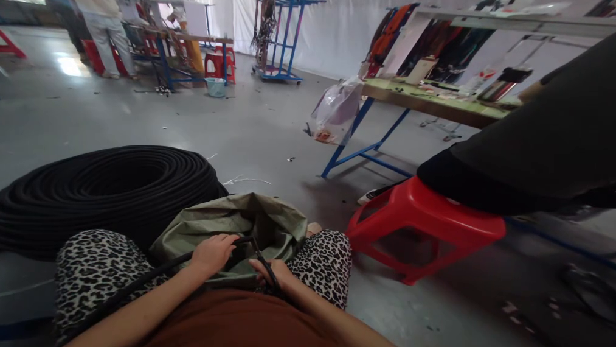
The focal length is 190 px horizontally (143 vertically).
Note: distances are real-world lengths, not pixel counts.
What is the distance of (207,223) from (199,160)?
43.2cm

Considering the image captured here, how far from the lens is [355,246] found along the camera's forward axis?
91.6 cm

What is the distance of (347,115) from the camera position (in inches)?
43.06

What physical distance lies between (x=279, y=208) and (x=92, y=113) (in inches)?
93.24

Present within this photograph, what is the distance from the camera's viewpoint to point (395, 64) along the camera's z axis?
1.25 meters

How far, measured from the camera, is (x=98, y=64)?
213.0 centimetres

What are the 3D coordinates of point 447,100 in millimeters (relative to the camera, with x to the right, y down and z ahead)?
(566, -401, 931)

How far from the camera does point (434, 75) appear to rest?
367.2 cm

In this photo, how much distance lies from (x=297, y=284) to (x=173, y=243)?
44.6cm

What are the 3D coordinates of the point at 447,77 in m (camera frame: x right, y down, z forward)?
(2.323, -2.195, 3.843)

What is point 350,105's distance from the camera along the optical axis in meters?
1.05

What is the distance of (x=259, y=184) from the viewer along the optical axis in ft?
4.04

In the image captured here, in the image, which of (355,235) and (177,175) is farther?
(355,235)

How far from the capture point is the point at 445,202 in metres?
0.75

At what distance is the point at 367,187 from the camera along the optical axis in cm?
150.8

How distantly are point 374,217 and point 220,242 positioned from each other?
65.4 cm

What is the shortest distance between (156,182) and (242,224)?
42.4 centimetres

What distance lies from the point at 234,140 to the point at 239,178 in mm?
649

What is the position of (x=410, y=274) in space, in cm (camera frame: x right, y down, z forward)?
(41.9, 56.7, 88.7)

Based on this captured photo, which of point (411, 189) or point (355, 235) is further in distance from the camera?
point (355, 235)
